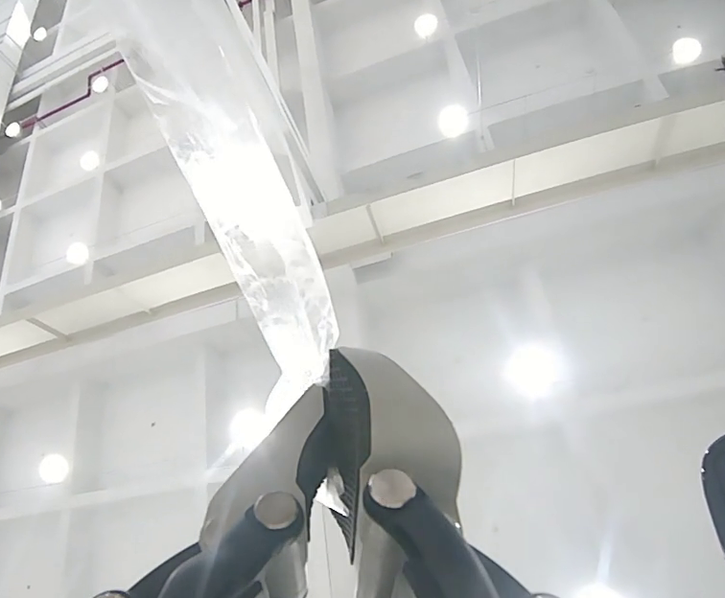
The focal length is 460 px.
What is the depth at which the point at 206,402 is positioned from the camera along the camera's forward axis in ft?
11.86

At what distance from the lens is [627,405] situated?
295.8 centimetres

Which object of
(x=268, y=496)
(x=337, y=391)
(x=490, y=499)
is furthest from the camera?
(x=490, y=499)

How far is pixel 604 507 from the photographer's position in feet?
9.03

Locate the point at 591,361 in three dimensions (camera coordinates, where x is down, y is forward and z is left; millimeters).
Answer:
(464, 3136, -1542)

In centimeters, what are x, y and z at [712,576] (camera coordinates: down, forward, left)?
(164.1, 250.5, -207.3)

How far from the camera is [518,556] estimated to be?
273.6 centimetres

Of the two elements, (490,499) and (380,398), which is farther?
(490,499)

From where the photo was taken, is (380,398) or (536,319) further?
(536,319)

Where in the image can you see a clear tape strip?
(227,142)

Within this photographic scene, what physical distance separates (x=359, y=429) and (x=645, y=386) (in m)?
3.51

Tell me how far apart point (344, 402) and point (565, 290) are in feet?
11.65

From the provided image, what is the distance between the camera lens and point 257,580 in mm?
69

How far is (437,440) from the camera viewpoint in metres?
0.09

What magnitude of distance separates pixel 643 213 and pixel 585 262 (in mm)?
578

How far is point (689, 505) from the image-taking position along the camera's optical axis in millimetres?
2677

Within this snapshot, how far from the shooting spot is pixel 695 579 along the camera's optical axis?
8.258ft

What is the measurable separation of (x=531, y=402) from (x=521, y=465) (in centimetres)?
42.4
